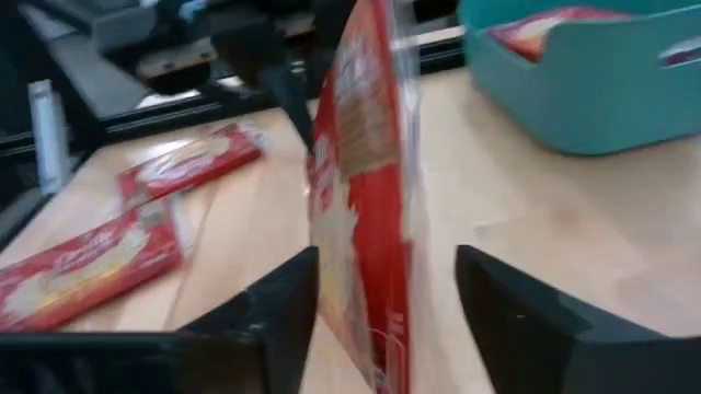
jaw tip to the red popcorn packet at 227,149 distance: 36 centimeters
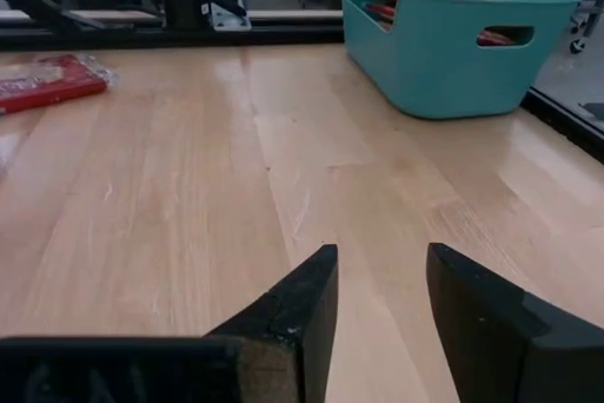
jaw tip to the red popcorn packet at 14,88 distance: 42 centimeters
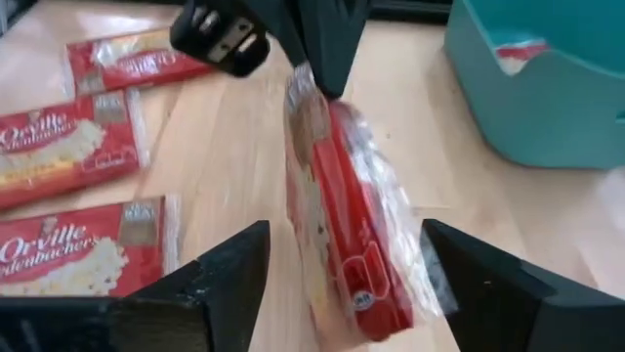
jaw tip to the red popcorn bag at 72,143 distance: 28 centimeters
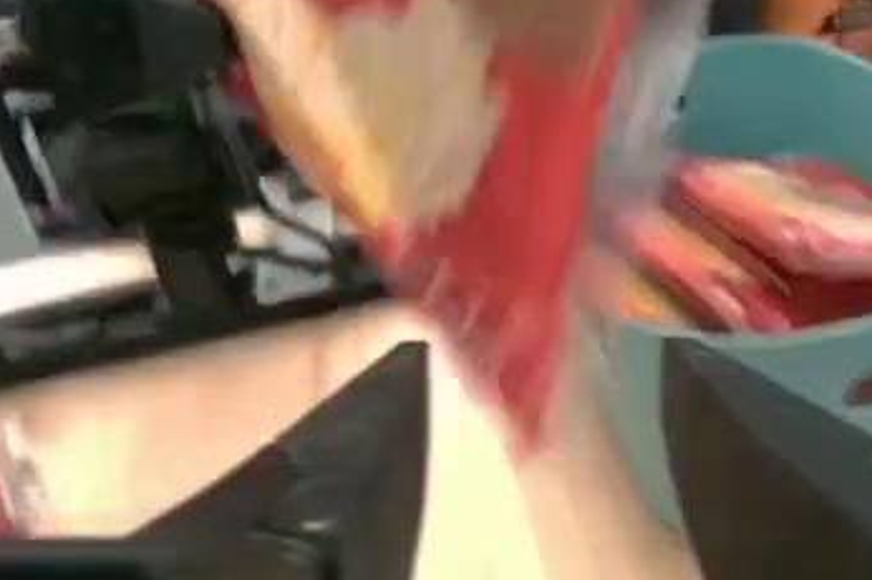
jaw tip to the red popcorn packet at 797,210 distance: 26 centimeters
